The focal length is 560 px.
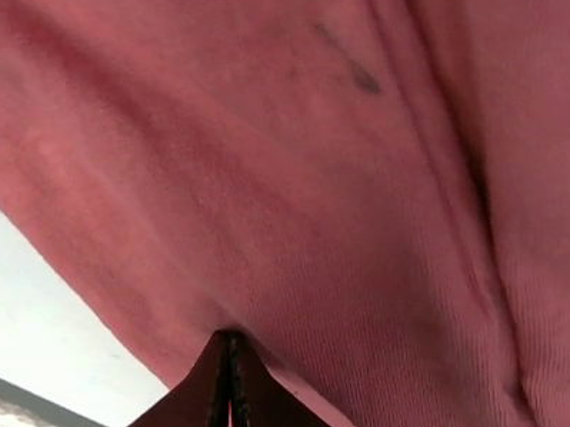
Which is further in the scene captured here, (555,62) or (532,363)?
(532,363)

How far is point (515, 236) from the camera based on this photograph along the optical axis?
10.0 centimetres

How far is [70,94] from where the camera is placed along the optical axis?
0.349 feet

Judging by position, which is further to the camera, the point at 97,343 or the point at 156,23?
the point at 97,343

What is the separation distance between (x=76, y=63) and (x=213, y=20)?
29mm

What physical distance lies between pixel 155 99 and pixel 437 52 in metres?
0.05

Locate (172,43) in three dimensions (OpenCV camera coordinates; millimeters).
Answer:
(-19, -29, 97)

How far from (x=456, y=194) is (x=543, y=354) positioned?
38 millimetres

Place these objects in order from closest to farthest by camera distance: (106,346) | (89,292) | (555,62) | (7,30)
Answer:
(555,62) < (7,30) < (89,292) < (106,346)

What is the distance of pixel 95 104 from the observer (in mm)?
107

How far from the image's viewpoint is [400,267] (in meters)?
0.11

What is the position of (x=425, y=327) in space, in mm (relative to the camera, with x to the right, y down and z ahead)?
(28, 23, 115)

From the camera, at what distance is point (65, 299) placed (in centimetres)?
15.4

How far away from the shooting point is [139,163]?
0.362ft

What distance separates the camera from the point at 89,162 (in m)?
0.12

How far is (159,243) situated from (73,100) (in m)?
0.04

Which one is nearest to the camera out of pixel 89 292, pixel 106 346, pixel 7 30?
pixel 7 30

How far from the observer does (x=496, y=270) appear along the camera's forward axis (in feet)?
0.35

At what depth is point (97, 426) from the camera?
0.21m

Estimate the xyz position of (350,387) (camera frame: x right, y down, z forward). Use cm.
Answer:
(1.5, 3.9, 12.6)

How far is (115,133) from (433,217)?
2.43 inches

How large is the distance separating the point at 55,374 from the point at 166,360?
0.214 feet

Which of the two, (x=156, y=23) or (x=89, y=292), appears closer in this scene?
(x=156, y=23)
